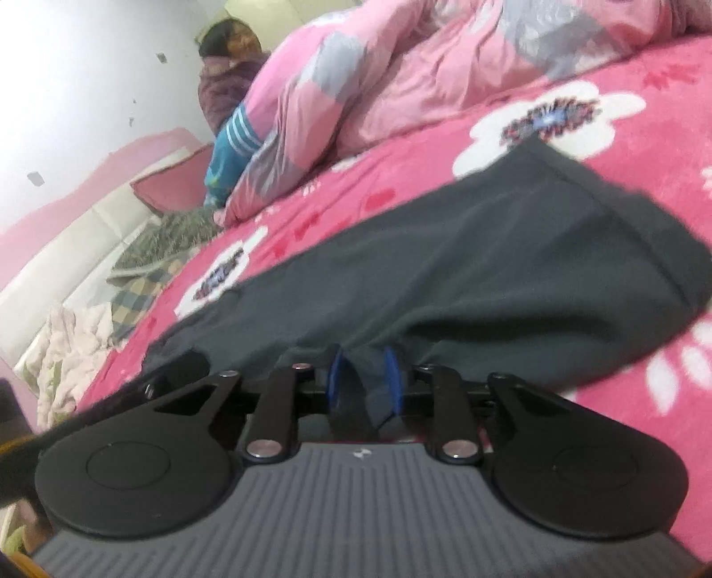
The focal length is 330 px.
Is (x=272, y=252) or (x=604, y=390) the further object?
(x=272, y=252)

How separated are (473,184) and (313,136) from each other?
0.52 meters

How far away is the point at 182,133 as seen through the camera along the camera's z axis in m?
1.49

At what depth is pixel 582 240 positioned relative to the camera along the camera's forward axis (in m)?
0.14

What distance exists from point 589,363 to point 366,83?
68.8 centimetres

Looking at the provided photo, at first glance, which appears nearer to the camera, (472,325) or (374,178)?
(472,325)

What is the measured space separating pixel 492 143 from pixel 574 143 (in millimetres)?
118

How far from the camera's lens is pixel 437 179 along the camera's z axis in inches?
13.98

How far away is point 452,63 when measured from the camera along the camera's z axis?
0.48m

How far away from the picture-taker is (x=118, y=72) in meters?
1.24

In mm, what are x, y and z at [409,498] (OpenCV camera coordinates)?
(8, 37, 44)

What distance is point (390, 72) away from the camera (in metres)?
0.63

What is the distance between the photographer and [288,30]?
1784 millimetres

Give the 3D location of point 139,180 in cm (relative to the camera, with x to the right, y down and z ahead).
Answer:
(-96.0, -39.2, 113.5)

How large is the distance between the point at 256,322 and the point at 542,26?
1.875 feet

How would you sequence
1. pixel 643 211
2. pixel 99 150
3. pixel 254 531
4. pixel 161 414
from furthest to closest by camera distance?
pixel 99 150 → pixel 643 211 → pixel 161 414 → pixel 254 531

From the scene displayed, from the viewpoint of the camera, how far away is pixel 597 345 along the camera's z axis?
0.10m

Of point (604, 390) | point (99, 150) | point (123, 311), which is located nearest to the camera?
point (604, 390)

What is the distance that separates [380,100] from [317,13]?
1.79 m

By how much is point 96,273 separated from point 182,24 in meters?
2.27

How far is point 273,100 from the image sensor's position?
0.72 m

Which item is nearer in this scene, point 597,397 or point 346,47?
point 597,397

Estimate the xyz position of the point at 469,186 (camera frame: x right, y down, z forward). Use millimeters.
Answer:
(91, -73, 265)
